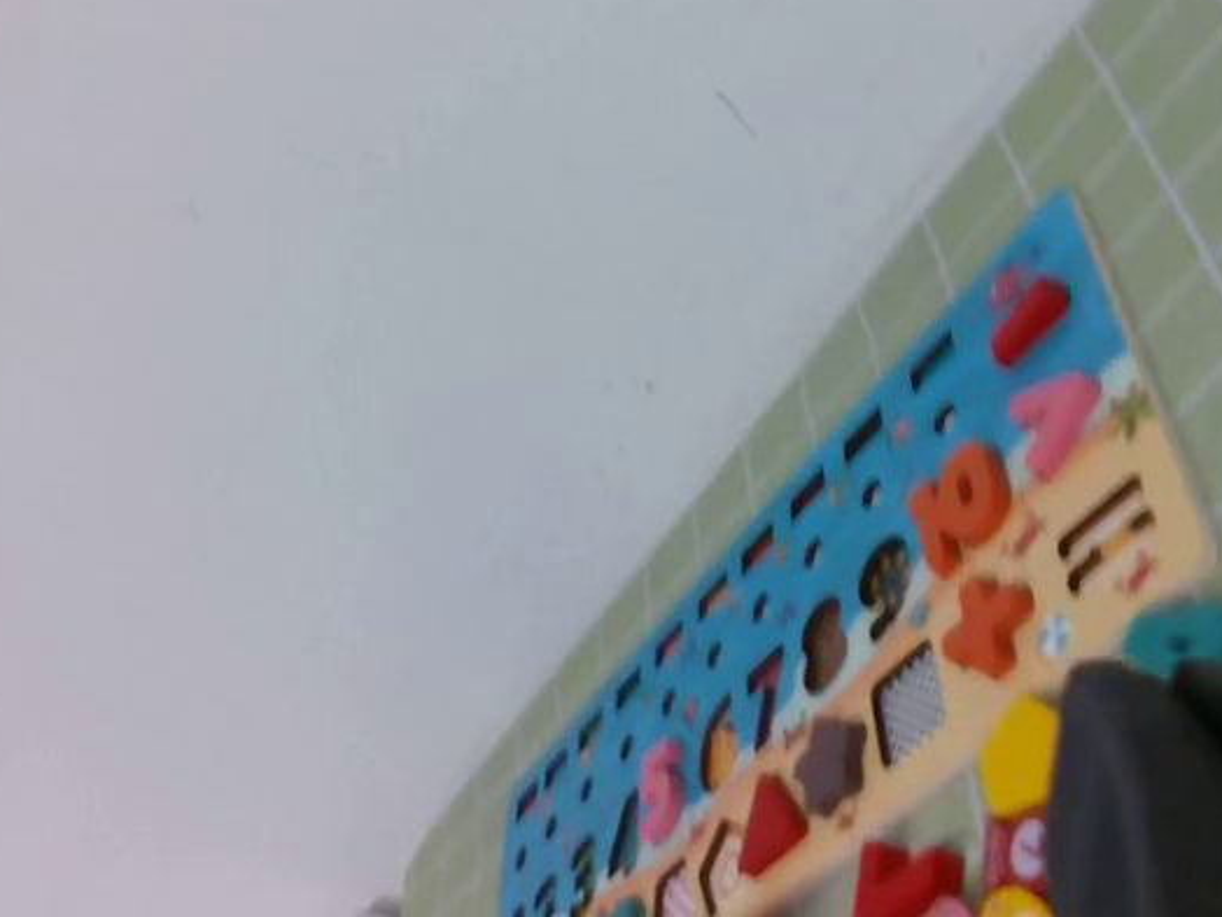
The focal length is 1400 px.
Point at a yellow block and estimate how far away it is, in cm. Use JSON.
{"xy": [1015, 764], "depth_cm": 42.8}
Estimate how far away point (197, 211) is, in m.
0.63
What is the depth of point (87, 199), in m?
0.63
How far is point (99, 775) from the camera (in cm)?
84.9
